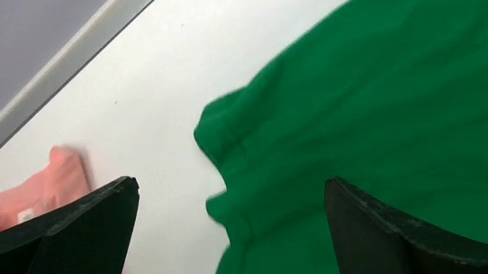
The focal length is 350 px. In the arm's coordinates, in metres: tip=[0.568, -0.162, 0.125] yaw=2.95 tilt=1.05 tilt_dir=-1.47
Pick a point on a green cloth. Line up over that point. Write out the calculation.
Green cloth: at (399, 97)
Where the gripper would land: (294, 178)
Error right in the picture ≈ 0.065 m
Error up in the picture ≈ 0.046 m
Picture right, in the arm's axes = (cos(yaw), sin(yaw)) = (cos(2.95), sin(2.95)) = (-0.982, 0.190)
Picture up, in the arm's axes = (-sin(yaw), cos(yaw)) = (-0.190, -0.982)
Move = error right × picture right + error up × picture up = 0.065 × (-0.982, 0.190) + 0.046 × (-0.190, -0.982) = (-0.073, -0.033) m
Target = tip + move = (0.568, -0.162) + (-0.073, -0.033) = (0.495, -0.195) m
Distance to move = √((-0.073)² + (-0.033)²) = 0.080 m
Lined up already (within 0.02 m)? 0.080 ≥ 0.02, so no
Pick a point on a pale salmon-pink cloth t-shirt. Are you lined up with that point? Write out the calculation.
Pale salmon-pink cloth t-shirt: at (61, 183)
Where the gripper would land: (294, 178)
Error right in the picture ≈ -0.202 m
Error up in the picture ≈ -0.004 m
Picture right, in the arm's axes = (cos(yaw), sin(yaw)) = (cos(2.95), sin(2.95)) = (-0.982, 0.190)
Picture up, in the arm's axes = (-sin(yaw), cos(yaw)) = (-0.190, -0.982)
Move = error right × picture right + error up × picture up = -0.202 × (-0.982, 0.190) + (-0.004) × (-0.190, -0.982) = (0.199, -0.034) m
Target = tip + move = (0.568, -0.162) + (0.199, -0.034) = (0.767, -0.196) m
Distance to move = √(0.199² + (-0.034)²) = 0.202 m
Lined up (within 0.02 m)? 0.202 ≥ 0.02, so no
